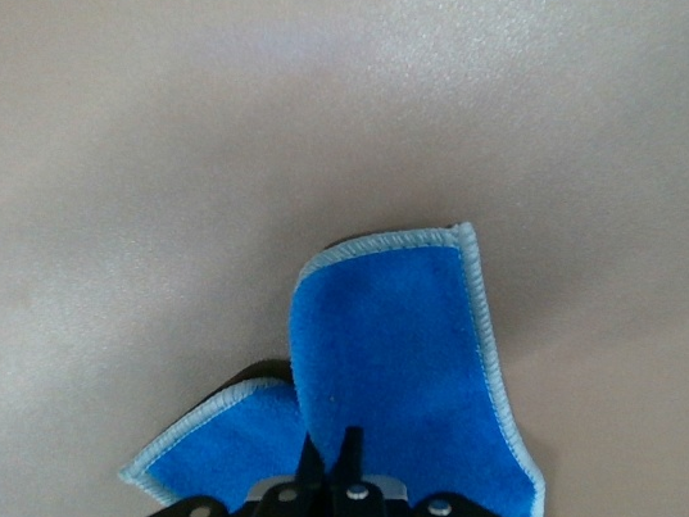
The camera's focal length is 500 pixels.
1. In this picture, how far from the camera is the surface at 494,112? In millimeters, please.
About 146 mm.
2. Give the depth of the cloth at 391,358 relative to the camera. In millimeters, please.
The camera is 158 mm from the cloth at 391,358.
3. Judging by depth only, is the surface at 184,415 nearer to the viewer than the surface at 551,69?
No
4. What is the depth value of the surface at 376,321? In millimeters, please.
157 mm, roughly.
